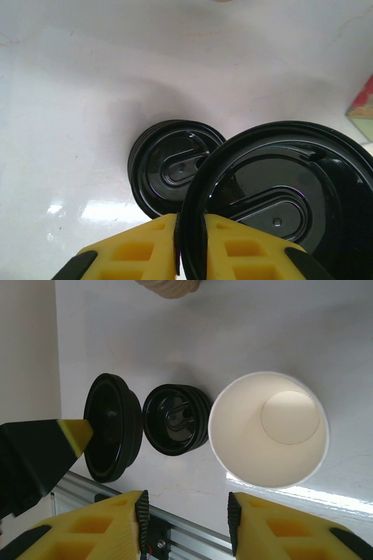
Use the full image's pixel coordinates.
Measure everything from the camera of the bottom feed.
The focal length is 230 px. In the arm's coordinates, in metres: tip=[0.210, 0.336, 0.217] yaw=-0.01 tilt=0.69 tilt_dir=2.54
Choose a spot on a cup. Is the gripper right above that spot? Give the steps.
Cup: pixel (250, 431)
Where the gripper would land: (288, 435)
Offset right in the picture ≈ -0.032 m
Offset up in the picture ≈ 0.005 m
Picture right, in the arm's axes = (cos(yaw), sin(yaw)) = (cos(-0.01), sin(-0.01)) = (1.000, -0.010)
Picture up, in the arm's axes = (-sin(yaw), cos(yaw)) = (0.010, 1.000)
Move = offset right × picture right + offset up × picture up = -0.032 × (1.000, -0.010) + 0.005 × (0.010, 1.000) = (-0.032, 0.005) m
Target = tip + move = (0.210, 0.336) + (-0.032, 0.005) = (0.178, 0.341) m
Length of the move = √((-0.032)² + 0.005²) = 0.032 m
Lined up (within 0.02 m)? 0.032 ≥ 0.02, so no
